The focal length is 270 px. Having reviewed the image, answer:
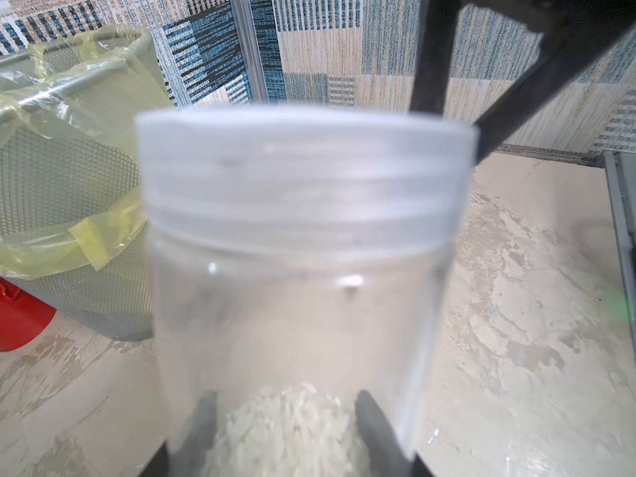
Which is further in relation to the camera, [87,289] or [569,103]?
[569,103]

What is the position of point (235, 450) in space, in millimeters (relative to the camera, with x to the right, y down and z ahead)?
(-22, 52, 69)

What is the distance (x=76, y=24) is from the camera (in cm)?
37.2

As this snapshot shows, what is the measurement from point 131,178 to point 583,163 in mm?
713

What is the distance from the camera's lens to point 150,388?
0.298 metres

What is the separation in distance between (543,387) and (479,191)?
268mm

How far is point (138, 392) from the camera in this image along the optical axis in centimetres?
29.6

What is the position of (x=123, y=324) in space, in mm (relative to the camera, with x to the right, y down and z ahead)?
(-235, 97, 299)

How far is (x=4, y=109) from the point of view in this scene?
0.132 m

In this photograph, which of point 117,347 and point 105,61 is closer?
point 105,61

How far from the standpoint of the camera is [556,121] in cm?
51.2

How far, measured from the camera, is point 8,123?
0.442 feet

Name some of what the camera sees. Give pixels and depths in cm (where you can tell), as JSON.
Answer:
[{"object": "yellow bag", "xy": [35, 165], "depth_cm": 15.4}, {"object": "clear jar", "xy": [299, 255]}]

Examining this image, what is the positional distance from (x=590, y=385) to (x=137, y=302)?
463 mm

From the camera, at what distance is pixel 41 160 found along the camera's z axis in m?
0.155

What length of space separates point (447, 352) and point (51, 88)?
402 millimetres

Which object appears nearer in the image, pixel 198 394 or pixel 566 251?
pixel 198 394

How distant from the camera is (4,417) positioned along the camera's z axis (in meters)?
0.285
